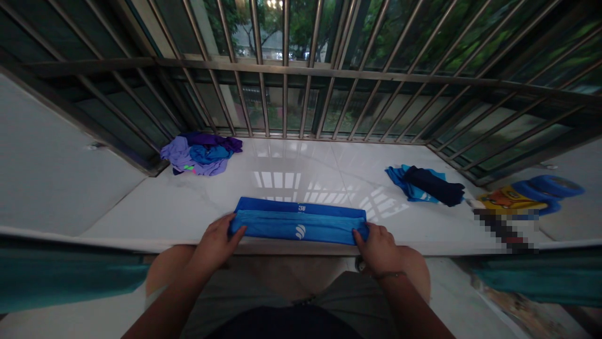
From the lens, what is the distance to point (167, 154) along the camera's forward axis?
62.6 cm

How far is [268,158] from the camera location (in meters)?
1.100

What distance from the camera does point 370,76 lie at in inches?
23.64

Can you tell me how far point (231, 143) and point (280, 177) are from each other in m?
0.693

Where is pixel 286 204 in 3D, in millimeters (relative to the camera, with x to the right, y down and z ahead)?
(-38, 184, 515)

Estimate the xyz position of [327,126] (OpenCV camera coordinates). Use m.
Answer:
(0.248, -0.409, 1.186)

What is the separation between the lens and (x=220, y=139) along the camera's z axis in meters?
0.708

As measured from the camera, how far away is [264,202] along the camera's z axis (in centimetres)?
51.2

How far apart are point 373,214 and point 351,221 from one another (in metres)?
1.361

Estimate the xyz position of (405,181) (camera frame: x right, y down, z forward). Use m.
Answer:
(0.457, 0.094, 0.616)

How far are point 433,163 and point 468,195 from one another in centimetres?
36.4

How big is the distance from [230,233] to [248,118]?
699mm

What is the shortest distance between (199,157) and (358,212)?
692mm

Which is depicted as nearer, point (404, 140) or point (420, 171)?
point (420, 171)

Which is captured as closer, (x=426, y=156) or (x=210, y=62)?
(x=210, y=62)

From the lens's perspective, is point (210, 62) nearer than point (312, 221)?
No

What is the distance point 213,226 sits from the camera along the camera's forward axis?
0.406 metres

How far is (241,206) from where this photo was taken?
0.502m

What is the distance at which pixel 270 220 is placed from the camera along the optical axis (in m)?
0.468

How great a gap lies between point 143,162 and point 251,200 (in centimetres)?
49.7

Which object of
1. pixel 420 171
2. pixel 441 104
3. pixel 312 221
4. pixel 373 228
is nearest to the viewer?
pixel 373 228

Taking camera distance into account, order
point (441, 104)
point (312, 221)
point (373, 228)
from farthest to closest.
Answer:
1. point (441, 104)
2. point (312, 221)
3. point (373, 228)

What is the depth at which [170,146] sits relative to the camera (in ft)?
2.101
